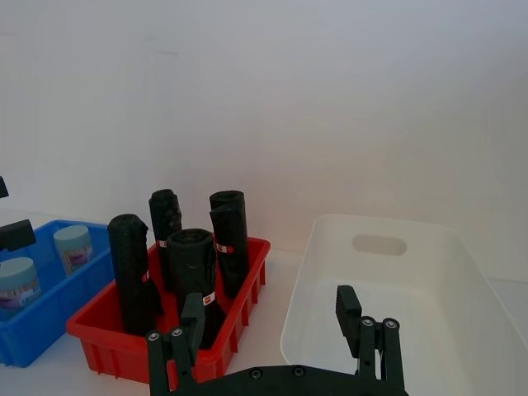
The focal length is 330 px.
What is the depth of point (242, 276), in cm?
46.6
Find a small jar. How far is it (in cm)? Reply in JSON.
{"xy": [72, 239], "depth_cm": 50.1}
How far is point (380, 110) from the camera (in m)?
0.48
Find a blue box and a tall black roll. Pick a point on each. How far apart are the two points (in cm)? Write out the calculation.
Blue box: pixel (35, 327), depth ~ 37.9 cm
Tall black roll: pixel (191, 249), depth ~ 32.2 cm
Gap in the image plane ~ 22.1 cm
Depth gap = 37.9 - 32.2 = 5.7 cm
Straight-line distance = sqrt(gap in the image plane**2 + depth gap**2) = sqrt(22.1**2 + 5.7**2) = 22.8 cm
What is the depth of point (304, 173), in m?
0.55
